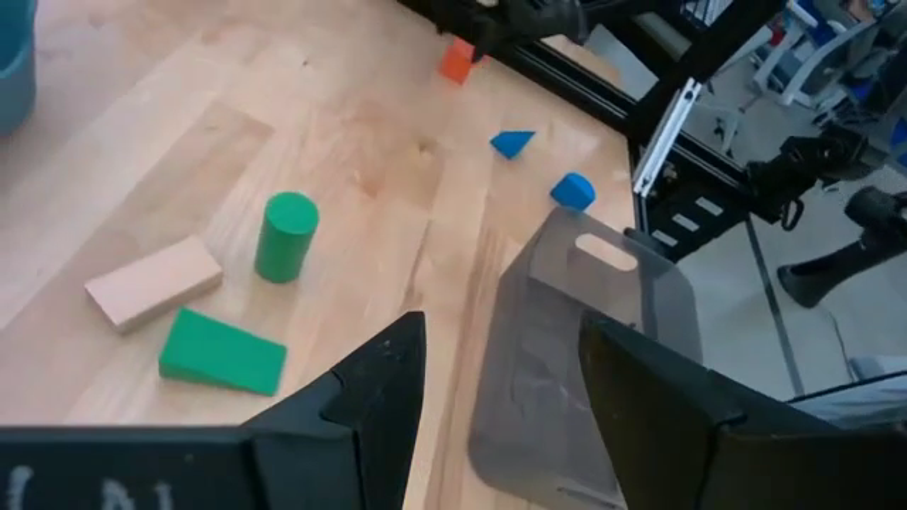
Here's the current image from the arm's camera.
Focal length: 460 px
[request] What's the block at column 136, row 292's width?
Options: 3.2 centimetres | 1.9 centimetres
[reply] 3.2 centimetres
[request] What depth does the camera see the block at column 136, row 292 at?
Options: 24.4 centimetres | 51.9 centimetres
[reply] 24.4 centimetres
